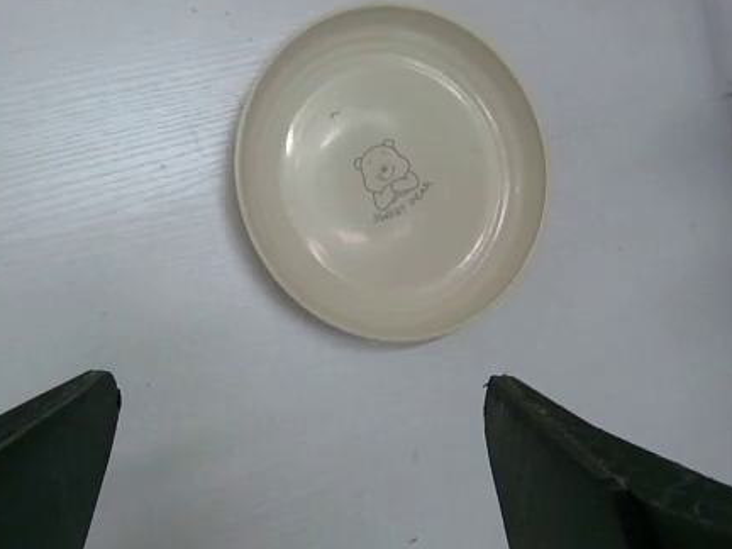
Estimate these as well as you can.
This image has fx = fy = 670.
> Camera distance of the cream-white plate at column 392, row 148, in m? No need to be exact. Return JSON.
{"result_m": 0.41}
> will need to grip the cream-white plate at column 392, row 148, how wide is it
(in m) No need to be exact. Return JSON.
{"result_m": 0.20}
